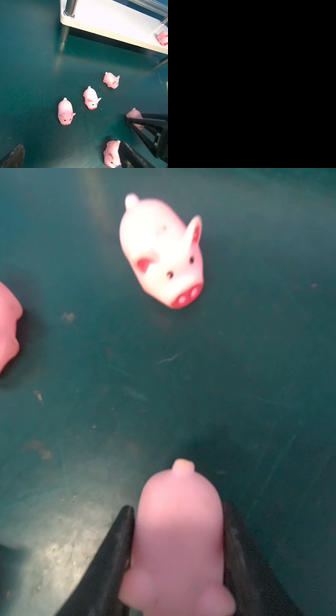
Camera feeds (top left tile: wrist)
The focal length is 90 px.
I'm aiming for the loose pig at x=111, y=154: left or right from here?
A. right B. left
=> A.
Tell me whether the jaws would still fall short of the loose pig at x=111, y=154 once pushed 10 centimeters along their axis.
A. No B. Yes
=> A.
